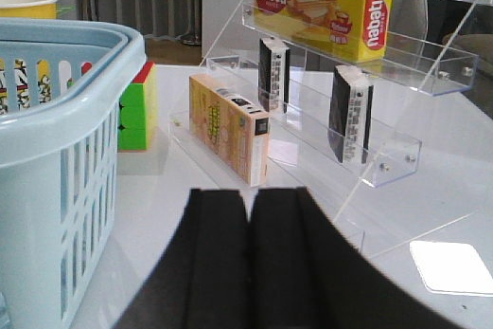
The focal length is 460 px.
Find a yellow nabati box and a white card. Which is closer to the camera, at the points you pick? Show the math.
Yellow nabati box: at (323, 4), depth ≈ 49.0 cm
White card: at (451, 267), depth ≈ 40.6 cm
Compare the depths: 40.6 < 49.0
Closer: white card
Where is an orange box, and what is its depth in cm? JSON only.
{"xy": [229, 126], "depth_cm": 51.9}
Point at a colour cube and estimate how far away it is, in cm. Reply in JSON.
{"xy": [137, 108], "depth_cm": 56.1}
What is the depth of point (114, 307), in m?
0.351
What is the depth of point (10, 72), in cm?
40.5
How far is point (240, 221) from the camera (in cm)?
10.1
